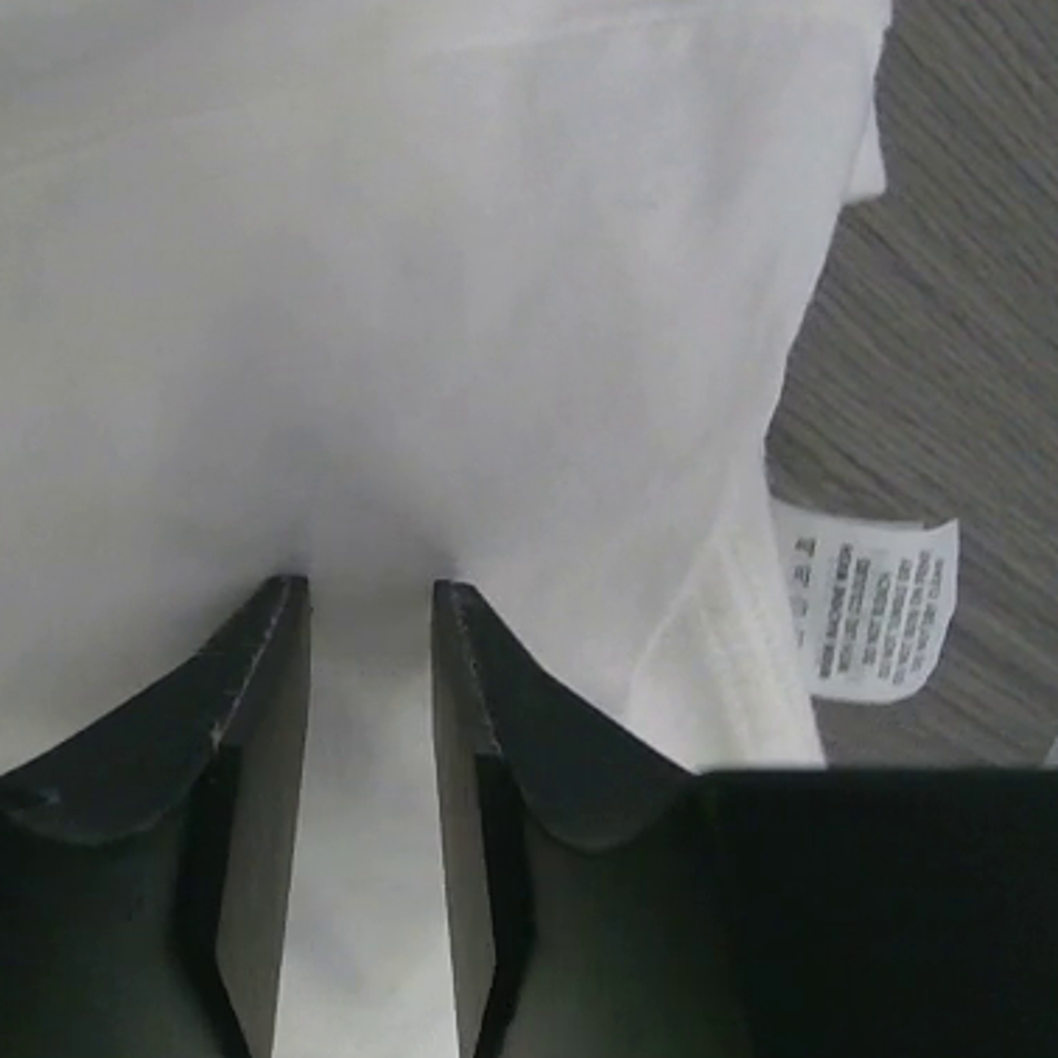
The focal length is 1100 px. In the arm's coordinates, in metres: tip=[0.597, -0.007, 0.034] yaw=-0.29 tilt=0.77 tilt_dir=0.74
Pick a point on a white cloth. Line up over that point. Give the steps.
White cloth: at (51, 222)
Going straight down, the gripper lands at: (332, 582)
Offset right in the image ≈ -0.036 m
Offset up in the image ≈ 0.051 m
Image right, in the arm's axes = (cos(yaw), sin(yaw)) = (cos(-0.29), sin(-0.29)) = (0.958, -0.286)
Image up, in the arm's axes = (-sin(yaw), cos(yaw)) = (0.286, 0.958)
Move = offset right × image right + offset up × image up = -0.036 × (0.958, -0.286) + 0.051 × (0.286, 0.958) = (-0.020, 0.059) m
Target = tip + move = (0.597, -0.007) + (-0.020, 0.059) = (0.577, 0.052) m
Length of the move = √((-0.020)² + 0.059²) = 0.062 m
Lined up to begin with (within 0.02 m)? 0.062 ≥ 0.02, so no
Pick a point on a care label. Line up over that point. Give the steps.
Care label: at (871, 586)
Going straight down, the gripper lands at: (332, 582)
Offset right in the image ≈ 0.113 m
Offset up in the image ≈ -0.018 m
Image right, in the arm's axes = (cos(yaw), sin(yaw)) = (cos(-0.29), sin(-0.29)) = (0.958, -0.286)
Image up, in the arm's axes = (-sin(yaw), cos(yaw)) = (0.286, 0.958)
Move = offset right × image right + offset up × image up = 0.113 × (0.958, -0.286) + (-0.018) × (0.286, 0.958) = (0.103, -0.050) m
Target = tip + move = (0.597, -0.007) + (0.103, -0.050) = (0.700, -0.057) m
Length of the move = √(0.103² + (-0.050)²) = 0.114 m
Lined up to begin with (within 0.02 m)? 0.114 ≥ 0.02, so no
